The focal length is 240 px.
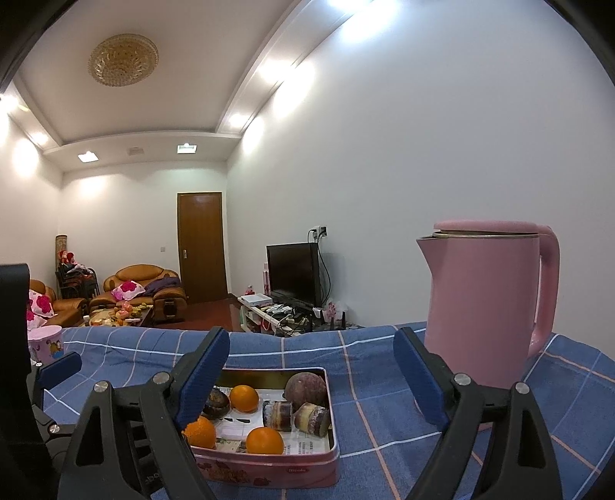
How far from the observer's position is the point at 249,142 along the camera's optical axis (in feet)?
10.285

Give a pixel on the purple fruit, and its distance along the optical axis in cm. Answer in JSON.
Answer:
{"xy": [306, 387], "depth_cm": 24.3}

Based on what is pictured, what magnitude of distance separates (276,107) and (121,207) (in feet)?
10.811

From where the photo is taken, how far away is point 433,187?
0.971m

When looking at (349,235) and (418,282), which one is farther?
(349,235)

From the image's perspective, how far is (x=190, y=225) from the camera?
4003mm

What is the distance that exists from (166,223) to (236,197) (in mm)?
1492

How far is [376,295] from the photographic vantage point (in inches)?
53.70

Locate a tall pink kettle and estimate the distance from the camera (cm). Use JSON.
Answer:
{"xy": [488, 308], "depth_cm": 15.2}

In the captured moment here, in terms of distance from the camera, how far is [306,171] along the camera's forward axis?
1894 millimetres

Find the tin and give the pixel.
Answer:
(269,467)

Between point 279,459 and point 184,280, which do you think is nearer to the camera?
point 279,459

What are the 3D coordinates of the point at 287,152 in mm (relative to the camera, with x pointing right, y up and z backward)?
(-216, 1120, -2157)

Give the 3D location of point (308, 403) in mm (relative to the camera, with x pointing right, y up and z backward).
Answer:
(-1, -149, -224)

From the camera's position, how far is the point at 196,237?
160.83 inches

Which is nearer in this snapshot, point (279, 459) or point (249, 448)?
point (279, 459)

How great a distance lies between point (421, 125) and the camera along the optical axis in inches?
37.49

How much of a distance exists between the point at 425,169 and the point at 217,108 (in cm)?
305.0

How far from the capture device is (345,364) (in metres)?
0.311

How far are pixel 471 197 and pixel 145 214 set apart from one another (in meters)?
4.632
